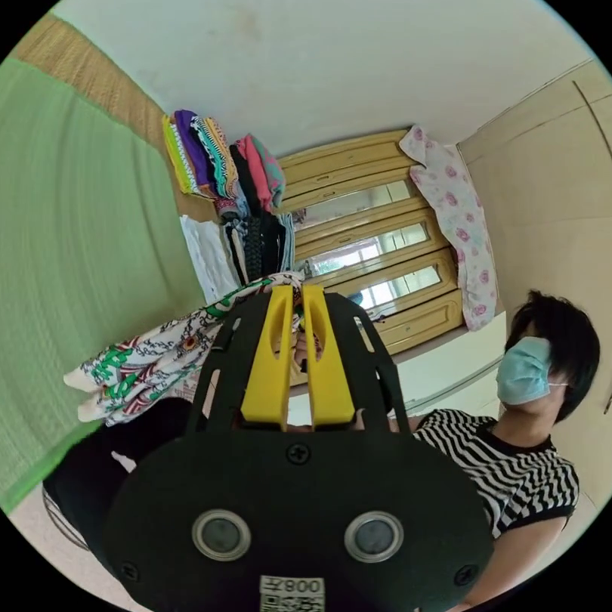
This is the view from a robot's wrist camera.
distance camera to the spot at (x=125, y=214):
0.4 meters
distance camera to the spot at (x=255, y=150):
1.0 meters
distance camera to the spot at (x=479, y=316):
1.6 meters
distance camera to the spot at (x=459, y=375):
1.9 meters
distance camera to the spot at (x=457, y=385):
1.9 meters
distance camera to the spot at (x=338, y=177):
1.4 meters
point-to-point distance the spot at (x=479, y=316)–the spot at (x=451, y=350):
0.4 meters
point-to-point distance the spot at (x=457, y=385)–the spot at (x=255, y=150):
2.8 meters
